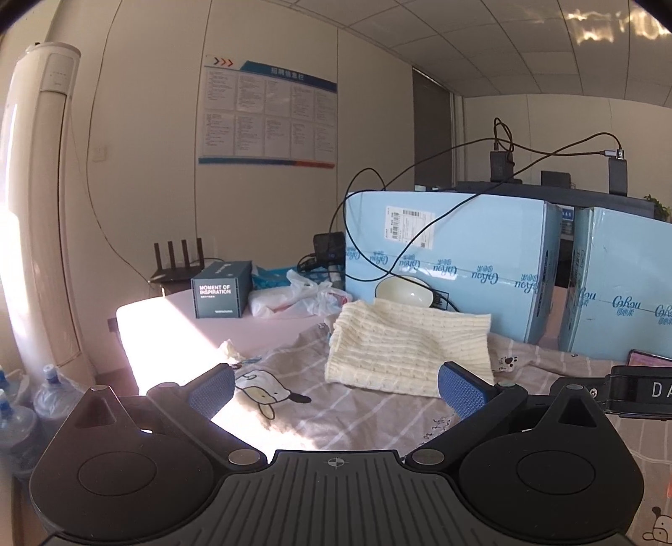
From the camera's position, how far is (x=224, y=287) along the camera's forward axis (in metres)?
0.66

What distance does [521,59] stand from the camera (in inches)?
84.57

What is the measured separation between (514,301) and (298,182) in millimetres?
2031

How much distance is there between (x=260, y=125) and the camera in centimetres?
191.0

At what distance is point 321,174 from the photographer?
2380 millimetres

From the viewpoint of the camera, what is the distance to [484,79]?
2.90 meters

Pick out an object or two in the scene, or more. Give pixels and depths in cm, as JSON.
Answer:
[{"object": "cream knitted garment", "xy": [405, 349], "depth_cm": 42.0}, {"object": "dark box", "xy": [221, 294], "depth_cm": 66.4}, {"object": "white bowl", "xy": [403, 292], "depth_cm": 60.7}, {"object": "striped grey-beige sheet", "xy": [357, 420], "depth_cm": 32.6}, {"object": "router", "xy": [175, 271], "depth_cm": 152.1}]

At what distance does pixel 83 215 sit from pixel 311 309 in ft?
4.89

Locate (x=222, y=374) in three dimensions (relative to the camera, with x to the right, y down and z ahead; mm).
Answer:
(-48, 36, 120)

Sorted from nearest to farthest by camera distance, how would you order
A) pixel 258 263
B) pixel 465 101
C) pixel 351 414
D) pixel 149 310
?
pixel 351 414 → pixel 149 310 → pixel 258 263 → pixel 465 101

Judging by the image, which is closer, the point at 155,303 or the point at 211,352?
the point at 211,352

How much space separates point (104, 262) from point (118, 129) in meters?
0.76

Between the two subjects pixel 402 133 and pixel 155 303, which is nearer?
pixel 155 303

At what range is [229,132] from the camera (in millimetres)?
1776

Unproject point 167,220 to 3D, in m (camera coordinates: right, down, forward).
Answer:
(-1.003, -0.402, 1.626)

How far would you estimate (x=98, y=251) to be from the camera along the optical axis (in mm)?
1358

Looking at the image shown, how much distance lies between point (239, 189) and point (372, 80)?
1.76 metres

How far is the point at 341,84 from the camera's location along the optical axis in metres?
2.28
